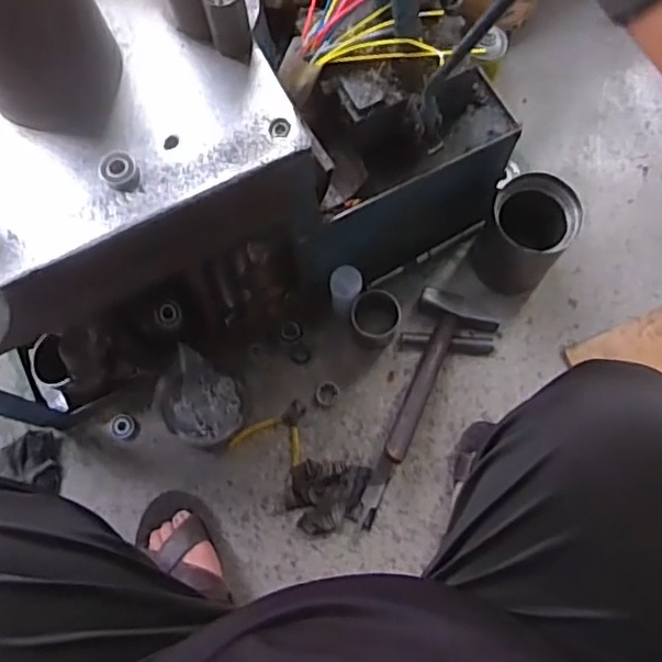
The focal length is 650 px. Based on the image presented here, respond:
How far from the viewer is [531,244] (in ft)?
3.250

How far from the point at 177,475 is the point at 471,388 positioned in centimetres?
45.1

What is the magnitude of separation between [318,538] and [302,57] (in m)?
0.634

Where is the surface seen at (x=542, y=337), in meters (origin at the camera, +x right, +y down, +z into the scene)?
(0.329, 0.009, 1.007)

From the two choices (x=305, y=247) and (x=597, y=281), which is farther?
(x=597, y=281)

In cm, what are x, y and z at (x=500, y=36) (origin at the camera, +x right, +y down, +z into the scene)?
(25.6, -44.5, 96.3)

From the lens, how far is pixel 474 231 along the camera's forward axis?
3.358 ft

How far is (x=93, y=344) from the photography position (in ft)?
2.897

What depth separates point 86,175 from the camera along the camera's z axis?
1.987 feet

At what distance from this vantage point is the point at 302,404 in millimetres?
984

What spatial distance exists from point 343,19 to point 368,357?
0.489 m

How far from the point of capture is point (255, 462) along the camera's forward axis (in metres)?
0.964

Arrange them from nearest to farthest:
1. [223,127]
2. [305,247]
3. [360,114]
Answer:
[223,127] < [360,114] < [305,247]

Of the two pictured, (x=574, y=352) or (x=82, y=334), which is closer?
(x=82, y=334)

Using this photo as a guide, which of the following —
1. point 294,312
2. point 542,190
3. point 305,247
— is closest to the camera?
point 305,247

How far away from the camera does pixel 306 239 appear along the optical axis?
2.644 feet

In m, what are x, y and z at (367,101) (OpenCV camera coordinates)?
(0.041, -0.255, 0.713)

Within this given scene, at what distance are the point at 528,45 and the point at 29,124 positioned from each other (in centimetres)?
85.1

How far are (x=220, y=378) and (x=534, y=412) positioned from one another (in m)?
0.535

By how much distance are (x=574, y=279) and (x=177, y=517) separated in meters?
0.698

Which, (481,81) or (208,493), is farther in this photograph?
(208,493)

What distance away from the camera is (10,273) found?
1.909 feet

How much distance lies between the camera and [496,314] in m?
0.999
